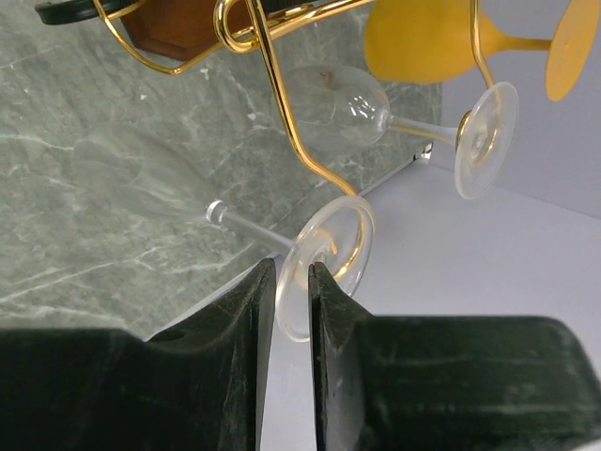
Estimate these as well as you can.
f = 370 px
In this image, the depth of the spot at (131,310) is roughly 421 millimetres.
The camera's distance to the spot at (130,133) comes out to 347 millimetres.
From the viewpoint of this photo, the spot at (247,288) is 116 millimetres away.
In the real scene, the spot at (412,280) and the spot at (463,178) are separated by 325 millimetres, point to point.
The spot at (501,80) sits 566 millimetres from the camera.
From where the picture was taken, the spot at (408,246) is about 567 millimetres away.
